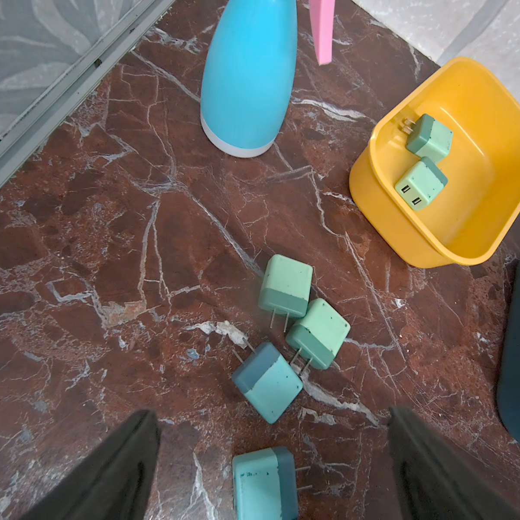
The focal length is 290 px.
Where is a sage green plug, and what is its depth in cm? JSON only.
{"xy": [286, 282], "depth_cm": 25.8}
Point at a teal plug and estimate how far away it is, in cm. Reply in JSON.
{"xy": [318, 333], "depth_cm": 25.4}
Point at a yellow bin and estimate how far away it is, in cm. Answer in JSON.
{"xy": [494, 163], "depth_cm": 39.7}
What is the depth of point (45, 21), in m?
0.280
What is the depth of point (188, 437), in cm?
23.1
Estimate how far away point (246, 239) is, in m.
0.286
